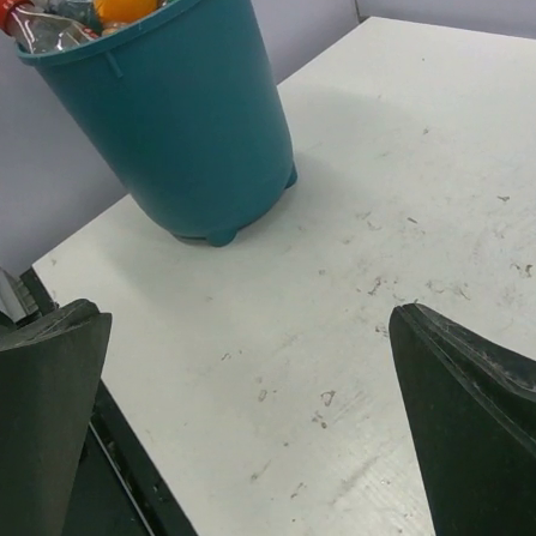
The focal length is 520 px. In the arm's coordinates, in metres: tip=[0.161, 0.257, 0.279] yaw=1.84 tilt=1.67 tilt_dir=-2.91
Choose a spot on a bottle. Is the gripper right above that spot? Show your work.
Bottle: at (47, 32)
Going straight down, the gripper lands: below the picture
Gap right in the picture ≈ -0.210 m
Gap up in the picture ≈ 0.396 m
Picture right, in the arm's axes = (cos(yaw), sin(yaw)) = (cos(1.84), sin(1.84)) = (-0.266, 0.964)
Picture up, in the arm's axes = (-sin(yaw), cos(yaw)) = (-0.964, -0.266)
Move = gap right × picture right + gap up × picture up = -0.210 × (-0.266, 0.964) + 0.396 × (-0.964, -0.266) = (-0.326, -0.308) m
Target = tip + move = (0.161, 0.257) + (-0.326, -0.308) = (-0.165, -0.051) m
Distance to move = √((-0.326)² + (-0.308)²) = 0.448 m
Lined up (within 0.02 m)? 0.448 ≥ 0.02, so no
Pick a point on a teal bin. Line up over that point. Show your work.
Teal bin: at (164, 89)
Going straight down, the gripper lands: below the picture
Gap right in the picture ≈ -0.111 m
Gap up in the picture ≈ 0.337 m
Picture right, in the arm's axes = (cos(yaw), sin(yaw)) = (cos(1.84), sin(1.84)) = (-0.266, 0.964)
Picture up, in the arm's axes = (-sin(yaw), cos(yaw)) = (-0.964, -0.266)
Move = gap right × picture right + gap up × picture up = -0.111 × (-0.266, 0.964) + 0.337 × (-0.964, -0.266) = (-0.295, -0.197) m
Target = tip + move = (0.161, 0.257) + (-0.295, -0.197) = (-0.134, 0.060) m
Distance to move = √((-0.295)² + (-0.197)²) = 0.355 m
Lined up before moving (within 0.02 m)? 0.355 ≥ 0.02, so no
